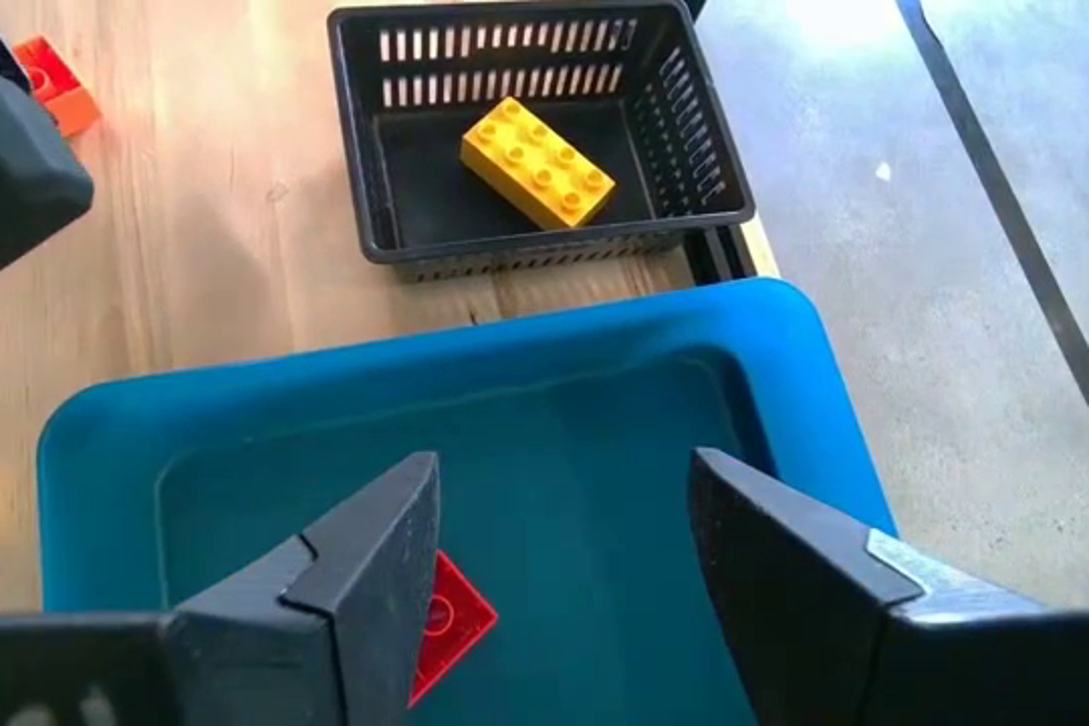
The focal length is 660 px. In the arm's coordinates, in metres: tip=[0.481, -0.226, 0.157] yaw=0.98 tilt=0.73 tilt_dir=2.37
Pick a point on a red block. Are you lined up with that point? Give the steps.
Red block: at (452, 610)
Going straight down, the gripper lands at: (470, 553)
Gap right in the image ≈ -0.008 m
Gap up in the image ≈ -0.021 m
Image right, in the arm's axes = (cos(yaw), sin(yaw)) = (cos(0.98), sin(0.98)) = (0.557, 0.830)
Image up, in the arm's axes = (-sin(yaw), cos(yaw)) = (-0.830, 0.557)
Move = gap right · image right + gap up · image up = -0.008 · (0.557, 0.830) + (-0.021) · (-0.830, 0.557) = (0.013, -0.018) m
New position = tip + move = (0.481, -0.226) + (0.013, -0.018) = (0.494, -0.244) m
Length of the move = √(0.013² + (-0.018)²) = 0.022 m
Lined up (within 0.02 m)? 0.022 ≥ 0.02, so no
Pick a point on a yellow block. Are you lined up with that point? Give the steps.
Yellow block: at (539, 164)
Going straight down, the gripper lands at: (470, 553)
Gap right in the image ≈ 0.025 m
Gap up in the image ≈ 0.170 m
Image right, in the arm's axes = (cos(yaw), sin(yaw)) = (cos(0.98), sin(0.98)) = (0.557, 0.830)
Image up, in the arm's axes = (-sin(yaw), cos(yaw)) = (-0.830, 0.557)
Move = gap right · image right + gap up · image up = 0.025 · (0.557, 0.830) + 0.170 · (-0.830, 0.557) = (-0.127, 0.115) m
New position = tip + move = (0.481, -0.226) + (-0.127, 0.115) = (0.354, -0.111) m
Length of the move = √((-0.127)² + 0.115²) = 0.171 m
Lined up (within 0.02 m)? 0.171 ≥ 0.02, so no
